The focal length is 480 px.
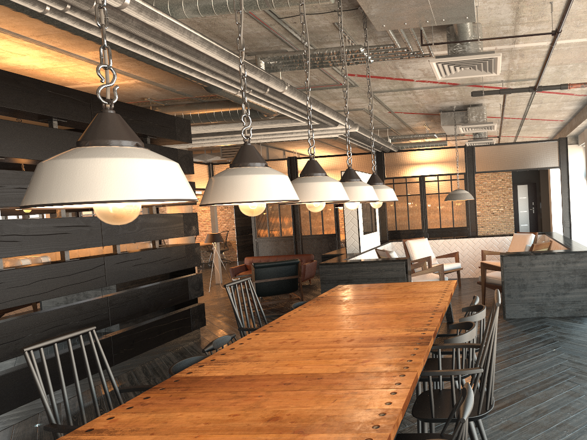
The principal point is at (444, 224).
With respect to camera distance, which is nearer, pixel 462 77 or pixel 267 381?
pixel 267 381

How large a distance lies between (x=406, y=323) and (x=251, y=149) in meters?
1.52

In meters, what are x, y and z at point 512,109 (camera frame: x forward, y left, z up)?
(8.41, -1.18, 2.03)

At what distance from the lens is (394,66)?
5.40m

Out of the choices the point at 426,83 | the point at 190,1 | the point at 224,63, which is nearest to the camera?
the point at 190,1

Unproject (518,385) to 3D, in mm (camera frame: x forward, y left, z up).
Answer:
(3889, -606, -1309)

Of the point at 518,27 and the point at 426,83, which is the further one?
the point at 426,83

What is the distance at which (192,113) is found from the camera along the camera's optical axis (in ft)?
20.2

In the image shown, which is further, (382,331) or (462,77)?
(462,77)

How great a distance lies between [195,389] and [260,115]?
4787 millimetres

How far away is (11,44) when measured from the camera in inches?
162

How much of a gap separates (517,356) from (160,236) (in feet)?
13.5

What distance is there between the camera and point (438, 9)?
3.31 m

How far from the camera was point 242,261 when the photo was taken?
1575 cm

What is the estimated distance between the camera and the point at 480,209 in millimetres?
15005

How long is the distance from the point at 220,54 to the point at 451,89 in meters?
3.60

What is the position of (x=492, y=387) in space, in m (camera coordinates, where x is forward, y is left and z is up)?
(2.44, -0.25, -0.83)

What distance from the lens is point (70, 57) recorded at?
4498 millimetres

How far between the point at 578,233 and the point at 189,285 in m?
7.95

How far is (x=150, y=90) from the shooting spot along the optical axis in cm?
582

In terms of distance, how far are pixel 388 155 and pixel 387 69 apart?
4.93 metres

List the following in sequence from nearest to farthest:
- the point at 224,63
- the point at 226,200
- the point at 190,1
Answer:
the point at 226,200, the point at 190,1, the point at 224,63

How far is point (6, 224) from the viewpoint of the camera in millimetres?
3656
